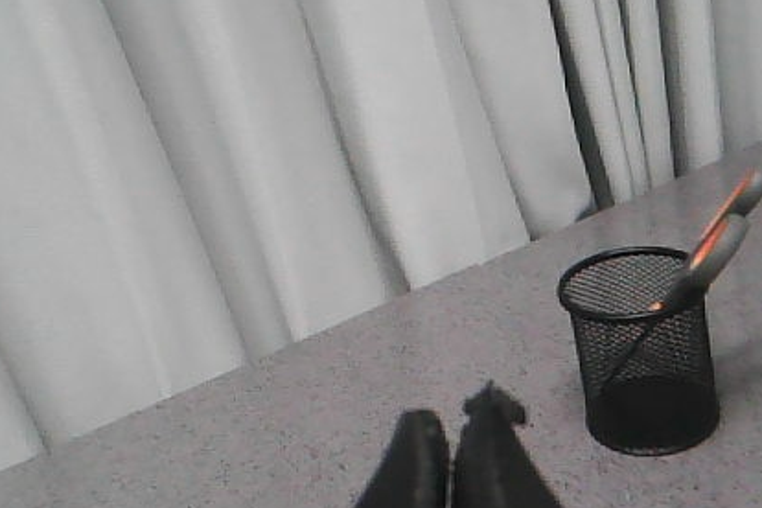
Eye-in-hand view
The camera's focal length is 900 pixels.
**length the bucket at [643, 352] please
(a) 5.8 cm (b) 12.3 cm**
b

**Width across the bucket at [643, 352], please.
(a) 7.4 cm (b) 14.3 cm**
a

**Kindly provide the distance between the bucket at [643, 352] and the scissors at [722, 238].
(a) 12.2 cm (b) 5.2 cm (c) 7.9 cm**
c

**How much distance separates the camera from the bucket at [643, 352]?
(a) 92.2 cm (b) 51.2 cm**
b

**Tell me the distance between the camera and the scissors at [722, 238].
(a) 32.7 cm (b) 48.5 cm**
b

